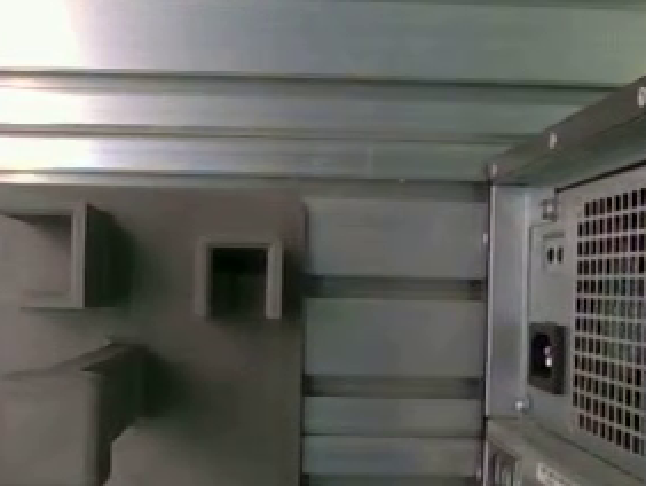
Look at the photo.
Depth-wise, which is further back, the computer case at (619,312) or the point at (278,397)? the point at (278,397)
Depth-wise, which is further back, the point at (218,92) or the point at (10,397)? the point at (218,92)
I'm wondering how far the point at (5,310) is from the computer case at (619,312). 23 cm
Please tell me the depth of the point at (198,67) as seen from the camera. 37 cm
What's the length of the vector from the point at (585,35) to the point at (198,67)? 16 cm
